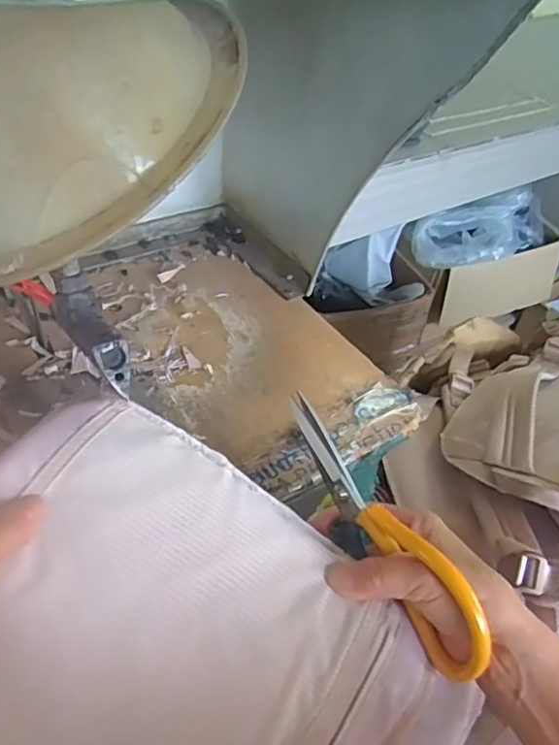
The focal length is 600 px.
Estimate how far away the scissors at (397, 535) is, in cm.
35.9
